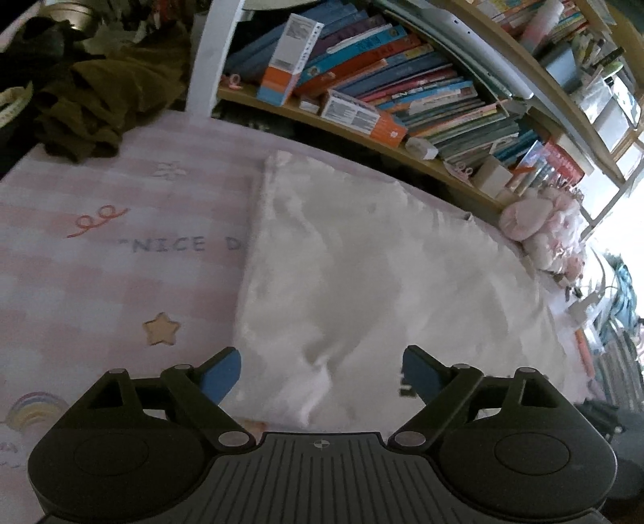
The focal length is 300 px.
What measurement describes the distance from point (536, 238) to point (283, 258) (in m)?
0.541

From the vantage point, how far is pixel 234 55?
0.370 m

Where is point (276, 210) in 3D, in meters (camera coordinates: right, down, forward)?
(-0.046, -0.065, 0.288)

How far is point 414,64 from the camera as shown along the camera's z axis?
1.282ft

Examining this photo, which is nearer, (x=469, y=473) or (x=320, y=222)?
(x=469, y=473)

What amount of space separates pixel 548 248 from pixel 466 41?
1.408ft

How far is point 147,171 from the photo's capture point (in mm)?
265

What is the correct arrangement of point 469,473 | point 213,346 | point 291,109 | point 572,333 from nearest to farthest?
1. point 469,473
2. point 213,346
3. point 291,109
4. point 572,333

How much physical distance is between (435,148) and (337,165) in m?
0.207

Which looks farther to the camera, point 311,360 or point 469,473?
point 311,360

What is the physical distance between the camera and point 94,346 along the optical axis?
154 millimetres

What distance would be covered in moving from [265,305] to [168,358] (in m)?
0.081

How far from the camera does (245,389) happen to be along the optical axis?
6.93 inches

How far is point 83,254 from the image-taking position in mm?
185

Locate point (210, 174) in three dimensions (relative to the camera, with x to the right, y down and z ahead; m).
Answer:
(-0.123, -0.111, 0.298)

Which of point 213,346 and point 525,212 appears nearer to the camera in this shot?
point 213,346

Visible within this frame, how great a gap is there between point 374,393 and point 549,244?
0.538 m

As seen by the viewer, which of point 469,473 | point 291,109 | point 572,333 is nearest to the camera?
point 469,473

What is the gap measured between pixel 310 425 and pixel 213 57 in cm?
43.5

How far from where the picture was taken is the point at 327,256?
281mm

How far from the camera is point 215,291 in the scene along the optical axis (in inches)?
8.69

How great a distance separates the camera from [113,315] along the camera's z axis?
17.3 centimetres

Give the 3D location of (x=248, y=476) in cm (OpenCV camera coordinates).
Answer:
(-1.4, 3.8, 4.7)
